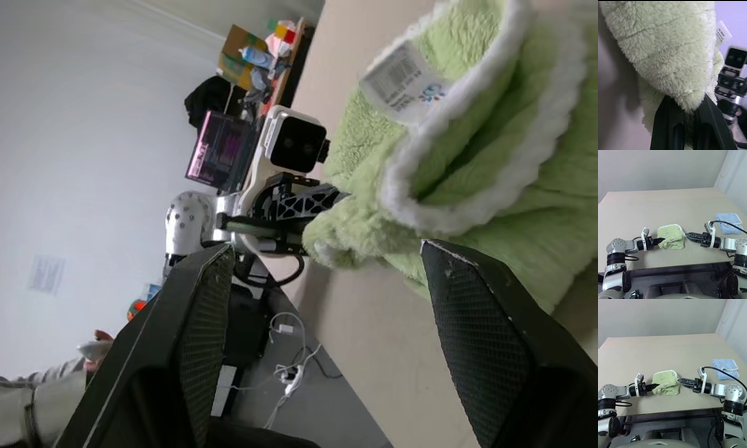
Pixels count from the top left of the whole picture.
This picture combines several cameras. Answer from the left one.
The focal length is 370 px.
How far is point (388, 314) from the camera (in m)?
0.234
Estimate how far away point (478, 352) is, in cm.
7.3
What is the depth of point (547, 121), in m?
0.112
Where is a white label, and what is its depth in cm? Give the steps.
Location: (403, 74)
Opposite edges: (379, 108), (426, 61)
Apparent size = √((426 − 379)² + (108 − 61)²) = 66 px
Actual size ≈ 3.0 cm
Distance from the camera = focal length × actual size ÷ apparent size = 370 × 3.0 ÷ 66 = 16.8 cm
